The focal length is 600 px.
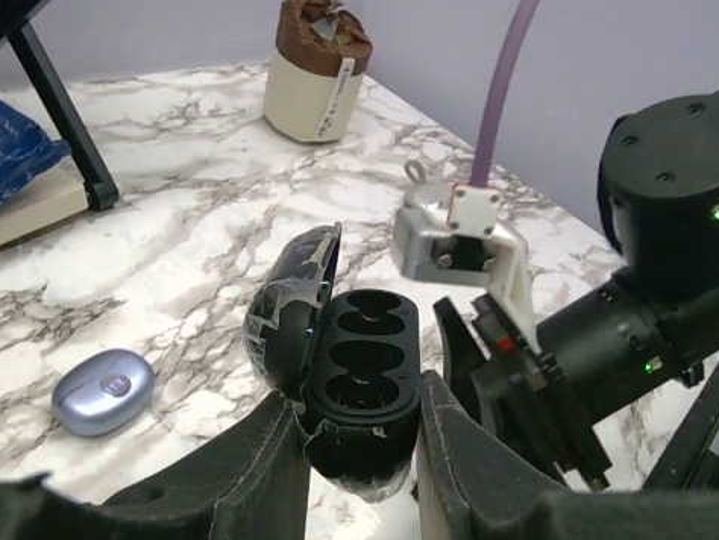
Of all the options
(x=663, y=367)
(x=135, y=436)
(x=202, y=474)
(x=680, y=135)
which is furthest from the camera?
(x=135, y=436)

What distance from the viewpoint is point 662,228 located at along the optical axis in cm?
22.1

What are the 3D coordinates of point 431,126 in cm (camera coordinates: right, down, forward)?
(10.5, -20.5, 86.5)

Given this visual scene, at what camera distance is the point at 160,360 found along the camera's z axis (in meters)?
0.431

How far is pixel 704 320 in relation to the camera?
10.12 inches

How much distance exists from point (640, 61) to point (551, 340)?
0.576 m

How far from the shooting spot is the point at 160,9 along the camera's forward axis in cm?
72.9

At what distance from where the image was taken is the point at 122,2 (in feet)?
2.272

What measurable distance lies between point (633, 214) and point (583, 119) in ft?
2.004

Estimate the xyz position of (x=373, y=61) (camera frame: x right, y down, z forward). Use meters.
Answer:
(0.025, -0.338, 0.988)

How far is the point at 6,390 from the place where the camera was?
1.258 feet

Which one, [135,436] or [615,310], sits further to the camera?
[135,436]

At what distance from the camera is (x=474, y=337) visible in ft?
1.001

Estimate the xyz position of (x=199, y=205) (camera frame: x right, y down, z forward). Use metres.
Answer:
(-0.152, -0.061, 0.582)

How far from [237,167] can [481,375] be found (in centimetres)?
46.6

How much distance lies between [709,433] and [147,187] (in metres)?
0.580

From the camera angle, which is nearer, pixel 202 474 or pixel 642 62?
pixel 202 474

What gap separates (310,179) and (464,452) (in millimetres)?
602

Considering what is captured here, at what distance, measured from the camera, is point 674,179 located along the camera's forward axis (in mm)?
213

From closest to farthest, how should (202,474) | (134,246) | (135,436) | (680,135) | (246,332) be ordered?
(202,474) < (246,332) < (680,135) < (135,436) < (134,246)

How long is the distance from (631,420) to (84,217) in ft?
1.686

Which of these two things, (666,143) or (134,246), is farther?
(134,246)

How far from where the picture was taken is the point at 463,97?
89.4 centimetres
